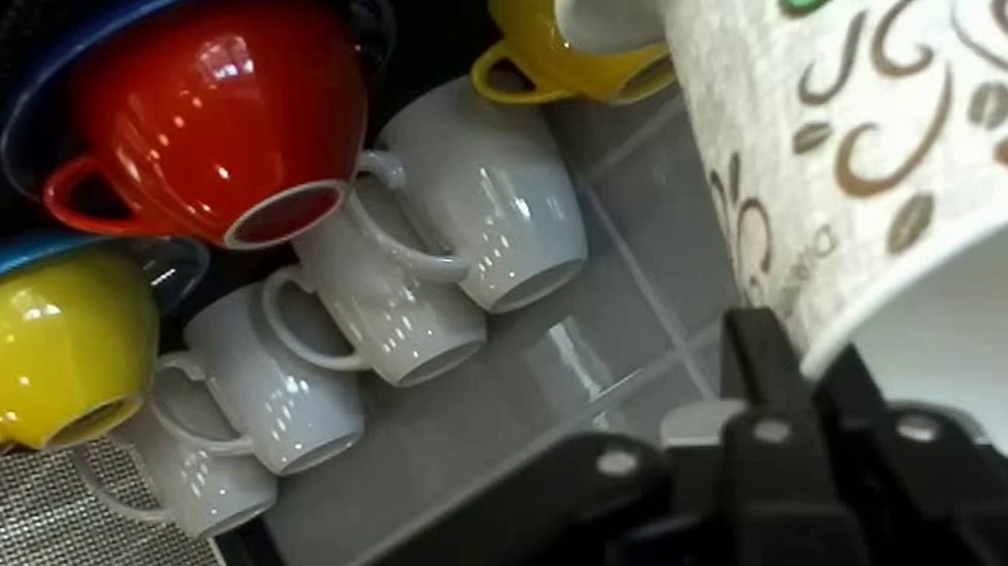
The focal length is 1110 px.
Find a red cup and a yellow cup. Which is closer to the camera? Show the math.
Red cup: at (215, 95), depth ~ 33.6 cm
Yellow cup: at (41, 344), depth ~ 43.4 cm
Depths: 33.6 < 43.4
Answer: red cup
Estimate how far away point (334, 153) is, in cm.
35.8
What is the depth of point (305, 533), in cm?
77.0
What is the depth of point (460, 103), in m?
0.523
